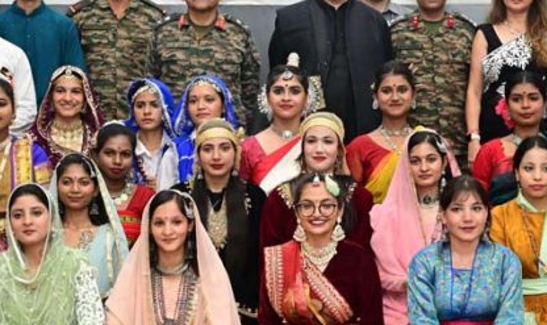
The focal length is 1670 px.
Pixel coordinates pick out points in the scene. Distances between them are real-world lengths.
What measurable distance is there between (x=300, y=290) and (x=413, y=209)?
0.75m

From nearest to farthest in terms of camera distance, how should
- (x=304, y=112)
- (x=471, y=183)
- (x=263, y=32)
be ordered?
(x=471, y=183)
(x=304, y=112)
(x=263, y=32)

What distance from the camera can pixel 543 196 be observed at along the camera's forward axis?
724 centimetres

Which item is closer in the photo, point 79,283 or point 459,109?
point 79,283

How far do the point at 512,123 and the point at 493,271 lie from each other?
1192mm

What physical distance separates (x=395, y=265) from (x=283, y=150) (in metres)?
0.97

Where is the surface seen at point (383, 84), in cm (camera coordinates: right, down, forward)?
(52, -37, 796)

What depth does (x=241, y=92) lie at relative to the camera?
872 centimetres

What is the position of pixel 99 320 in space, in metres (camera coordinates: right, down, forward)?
(-0.71, 0.65, 6.92)

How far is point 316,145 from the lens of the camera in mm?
7584

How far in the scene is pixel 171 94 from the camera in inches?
333

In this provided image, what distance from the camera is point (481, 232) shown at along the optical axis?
6.96 metres

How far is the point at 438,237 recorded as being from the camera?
7.27 m

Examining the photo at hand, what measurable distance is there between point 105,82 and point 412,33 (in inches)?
64.0

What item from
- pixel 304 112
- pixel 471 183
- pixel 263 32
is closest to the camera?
pixel 471 183

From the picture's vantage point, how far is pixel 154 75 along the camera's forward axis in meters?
8.62

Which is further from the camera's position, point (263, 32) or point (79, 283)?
point (263, 32)

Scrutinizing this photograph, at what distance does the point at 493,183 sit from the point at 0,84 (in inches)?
91.0

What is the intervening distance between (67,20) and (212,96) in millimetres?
1084

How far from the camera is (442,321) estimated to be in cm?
688

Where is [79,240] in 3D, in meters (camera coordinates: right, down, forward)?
(-0.85, 0.34, 7.37)

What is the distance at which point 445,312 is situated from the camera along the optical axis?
6858 millimetres
